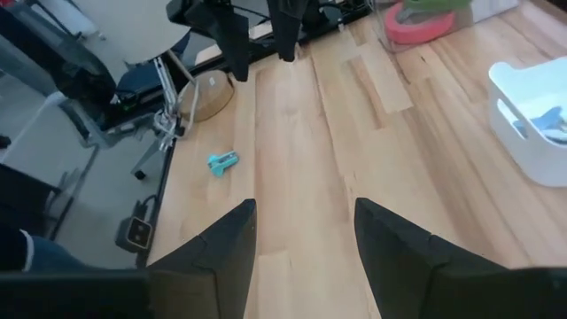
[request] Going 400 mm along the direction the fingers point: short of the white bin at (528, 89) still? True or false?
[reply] false
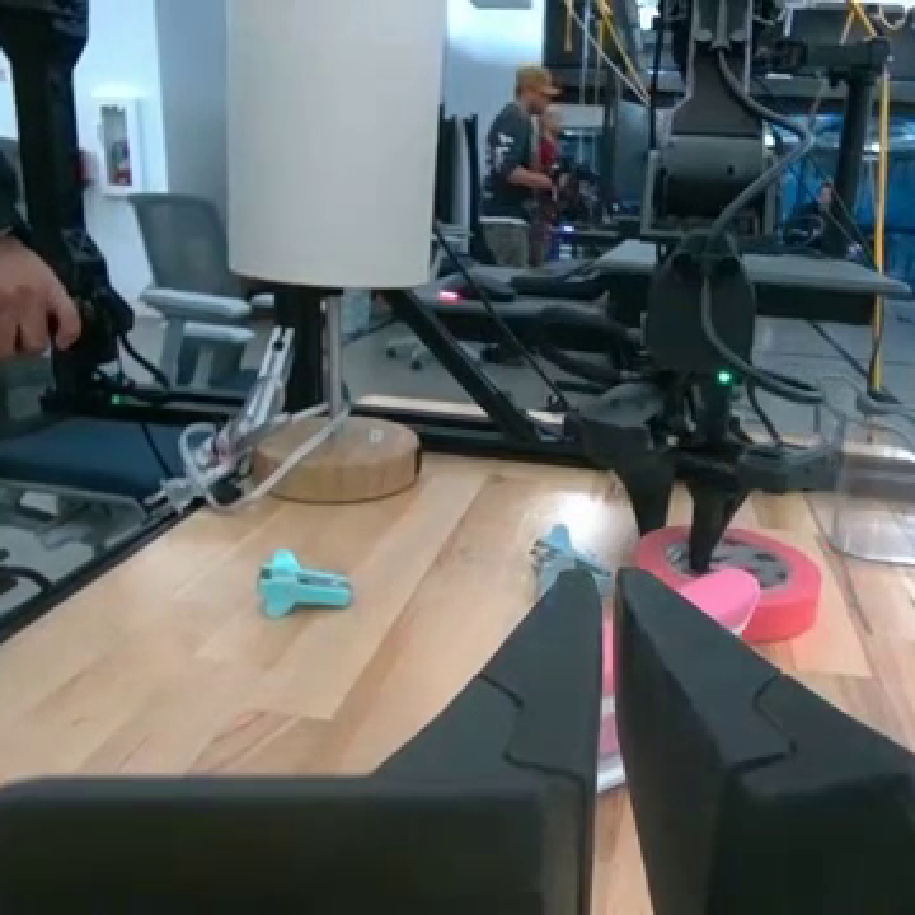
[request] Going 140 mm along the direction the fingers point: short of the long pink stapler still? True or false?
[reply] true
